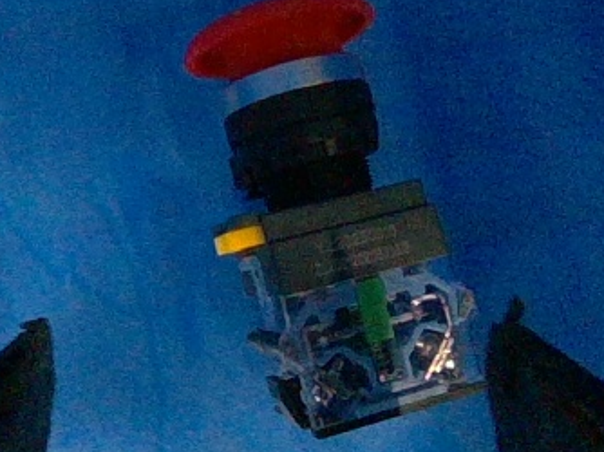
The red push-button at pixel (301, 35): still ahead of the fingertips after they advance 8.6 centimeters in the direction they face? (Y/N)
N
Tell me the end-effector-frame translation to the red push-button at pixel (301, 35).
right 0.011 meters, up 0.023 meters, forward 0.067 meters
